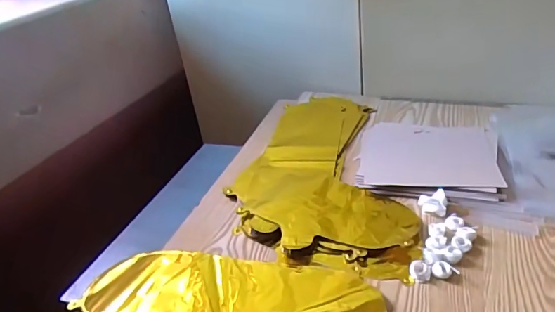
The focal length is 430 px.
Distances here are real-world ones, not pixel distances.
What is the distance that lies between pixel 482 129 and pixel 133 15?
968 millimetres

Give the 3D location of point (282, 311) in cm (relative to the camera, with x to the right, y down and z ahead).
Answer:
(0.5, 17.2, 48.1)

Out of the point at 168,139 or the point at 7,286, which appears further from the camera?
the point at 168,139

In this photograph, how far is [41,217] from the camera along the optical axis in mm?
1099

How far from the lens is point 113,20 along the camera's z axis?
1.18 m

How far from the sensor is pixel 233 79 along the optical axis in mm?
1266

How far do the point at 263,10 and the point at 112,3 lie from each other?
40.7 cm

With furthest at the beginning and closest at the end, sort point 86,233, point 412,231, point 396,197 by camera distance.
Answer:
point 86,233 > point 396,197 > point 412,231

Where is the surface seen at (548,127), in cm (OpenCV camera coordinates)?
(45.2, -4.7, 72.4)

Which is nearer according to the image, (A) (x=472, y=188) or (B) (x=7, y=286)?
(A) (x=472, y=188)

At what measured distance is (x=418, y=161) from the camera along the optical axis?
26.99 inches

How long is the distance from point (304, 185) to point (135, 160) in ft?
2.97

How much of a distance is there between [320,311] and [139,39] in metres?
1.06

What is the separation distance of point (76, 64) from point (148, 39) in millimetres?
260

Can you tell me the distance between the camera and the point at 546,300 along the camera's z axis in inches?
17.97

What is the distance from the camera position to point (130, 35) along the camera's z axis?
1.24 meters

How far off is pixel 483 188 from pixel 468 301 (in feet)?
0.65

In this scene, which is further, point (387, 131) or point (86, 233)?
point (86, 233)

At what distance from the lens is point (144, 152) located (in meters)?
1.45

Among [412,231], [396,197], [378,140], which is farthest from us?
[378,140]

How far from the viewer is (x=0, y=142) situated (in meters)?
0.94

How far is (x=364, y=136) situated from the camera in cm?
78.4

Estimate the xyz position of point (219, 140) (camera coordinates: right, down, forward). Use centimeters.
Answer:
(-17.3, -4.5, 129.8)
